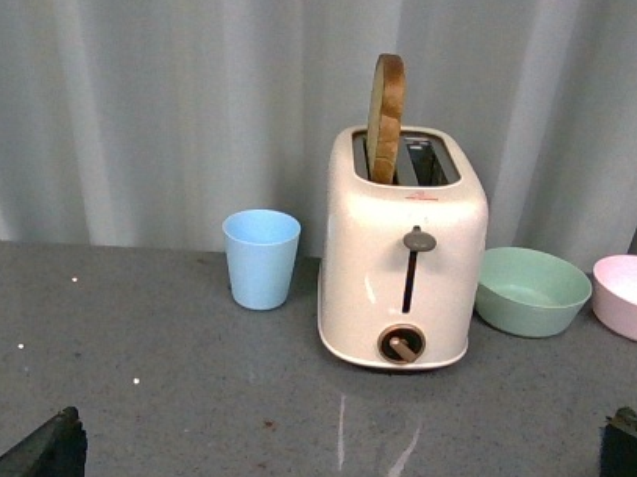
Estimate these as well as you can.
Question: Find the distance between point [113, 377] and point [0, 130]. Report lengths in cm.
Answer: About 33.6 centimeters.

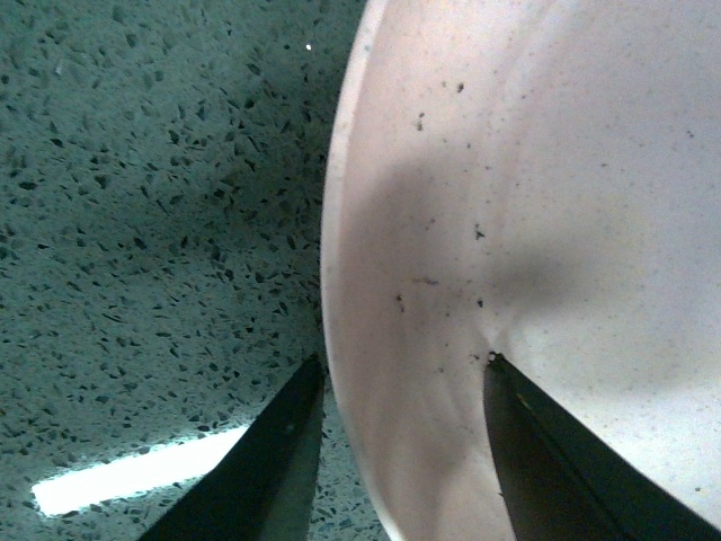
Question: Find the distance between point [560, 372] and point [162, 134]. Report lengths in cm.
Answer: About 10.5 centimeters.

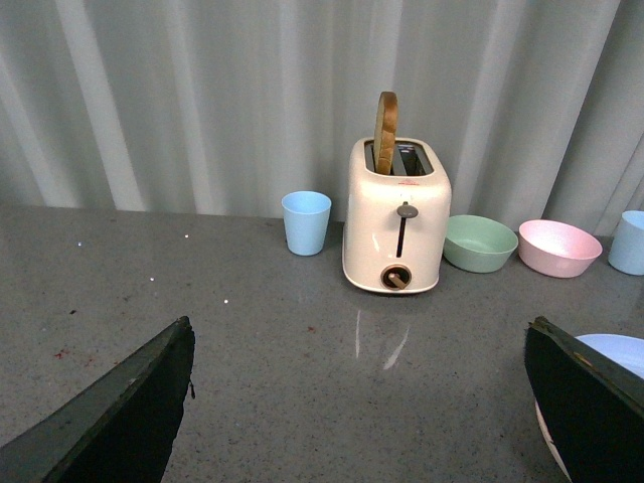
Question: Find the distance between point [230, 64] and point [569, 340]. Report lengths in cm.
Answer: About 65.5 centimeters.

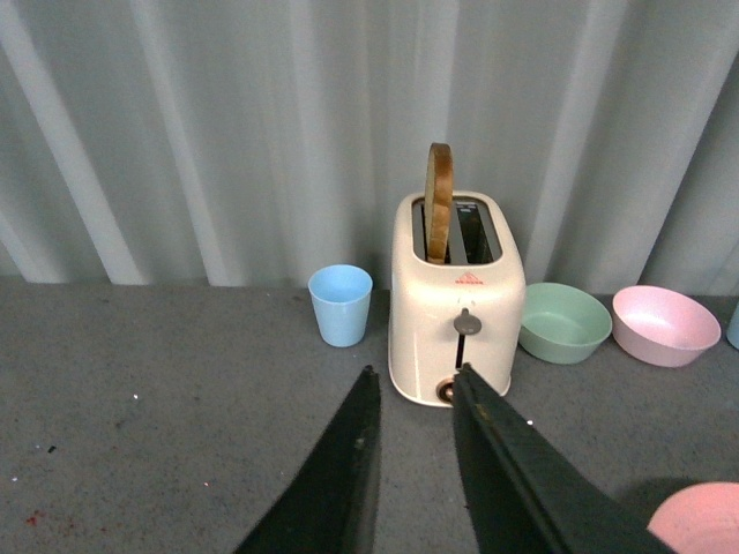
Question: Find the distance between point [695, 246] and point [454, 84]. Report lengths in cm.
Answer: About 39.8 centimeters.

